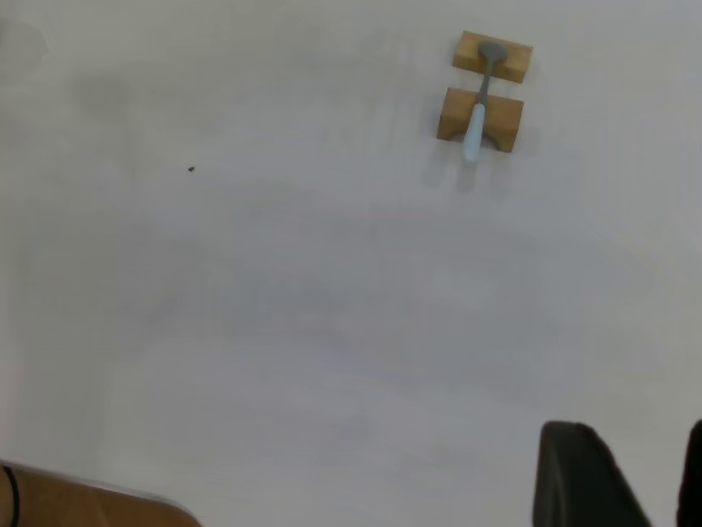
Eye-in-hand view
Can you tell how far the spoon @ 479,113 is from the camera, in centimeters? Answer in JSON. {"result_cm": 55.2}
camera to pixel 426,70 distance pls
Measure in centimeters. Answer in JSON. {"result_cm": 61.3}
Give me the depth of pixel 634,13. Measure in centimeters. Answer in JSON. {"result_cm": 65.2}
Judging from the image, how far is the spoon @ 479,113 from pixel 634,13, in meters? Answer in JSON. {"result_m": 0.210}
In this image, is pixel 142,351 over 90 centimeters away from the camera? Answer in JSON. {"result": false}
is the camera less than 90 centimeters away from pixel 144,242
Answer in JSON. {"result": true}
